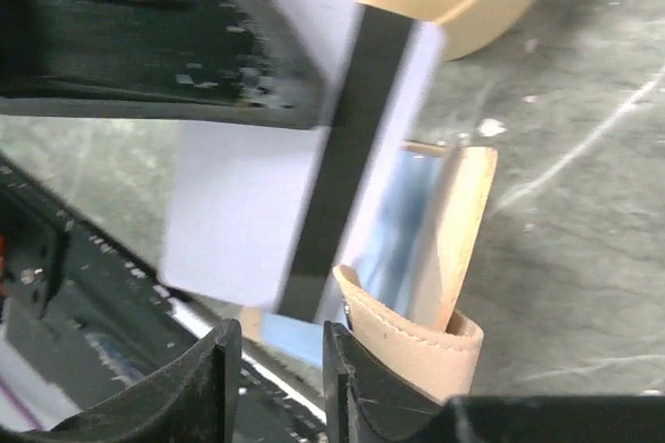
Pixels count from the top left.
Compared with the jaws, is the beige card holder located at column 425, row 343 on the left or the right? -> Right, no doubt.
